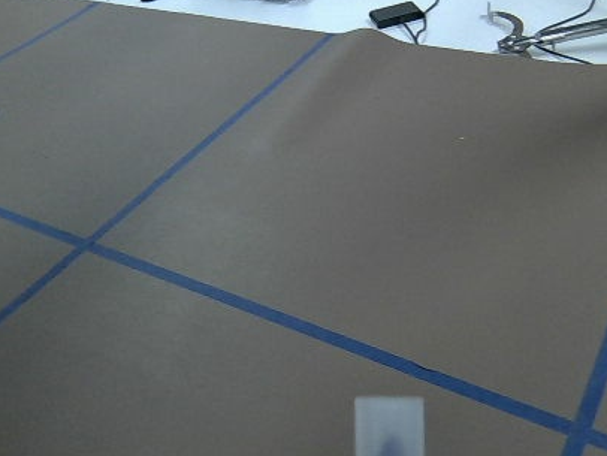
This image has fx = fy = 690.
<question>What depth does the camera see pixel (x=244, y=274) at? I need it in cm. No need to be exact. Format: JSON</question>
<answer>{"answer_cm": 51}</answer>
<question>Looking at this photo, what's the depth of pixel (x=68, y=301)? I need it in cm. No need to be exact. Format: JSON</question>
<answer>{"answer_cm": 53}</answer>
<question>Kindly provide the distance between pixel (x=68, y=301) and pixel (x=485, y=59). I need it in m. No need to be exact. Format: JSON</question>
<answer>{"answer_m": 0.46}</answer>
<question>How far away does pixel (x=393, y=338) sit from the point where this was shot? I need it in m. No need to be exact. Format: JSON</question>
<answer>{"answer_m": 0.44}</answer>
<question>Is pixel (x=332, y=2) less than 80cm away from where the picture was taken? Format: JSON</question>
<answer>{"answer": false}</answer>
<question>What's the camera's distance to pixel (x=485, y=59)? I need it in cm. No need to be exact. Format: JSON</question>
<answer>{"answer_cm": 70}</answer>
